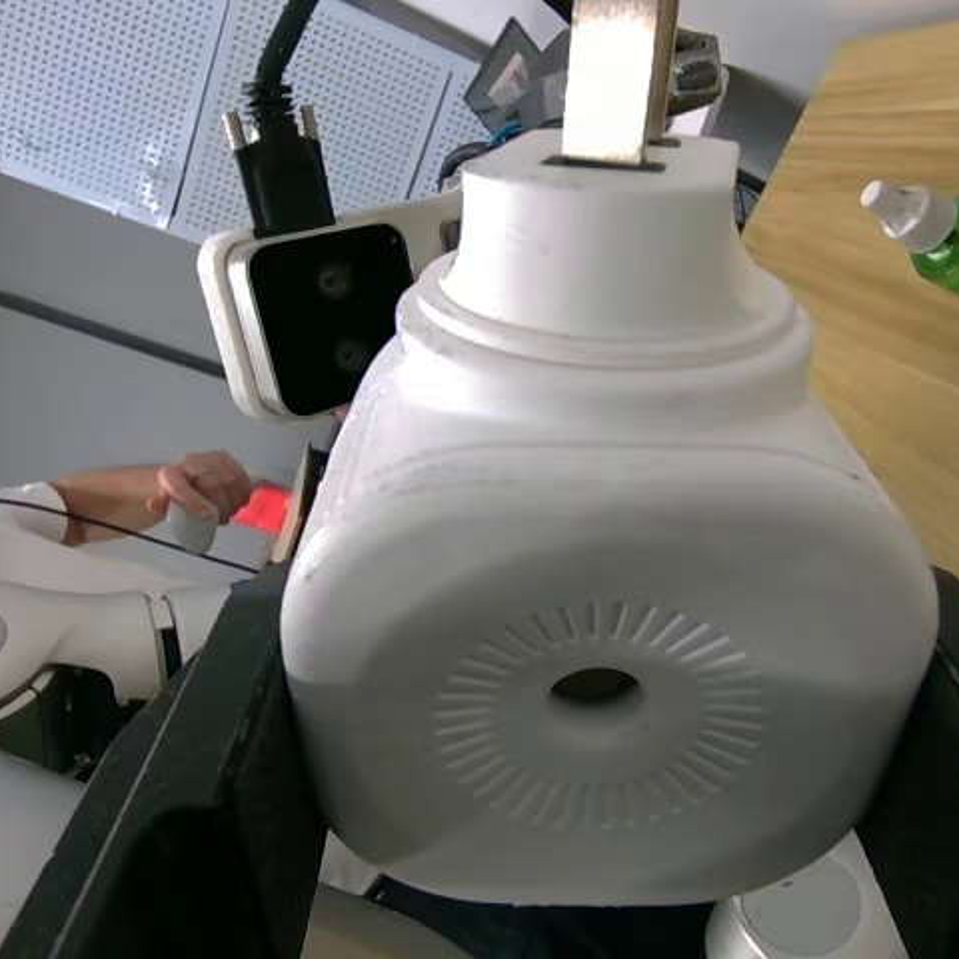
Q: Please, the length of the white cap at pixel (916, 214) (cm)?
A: 4.5 cm
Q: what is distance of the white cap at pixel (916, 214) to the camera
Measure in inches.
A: 14.3 in
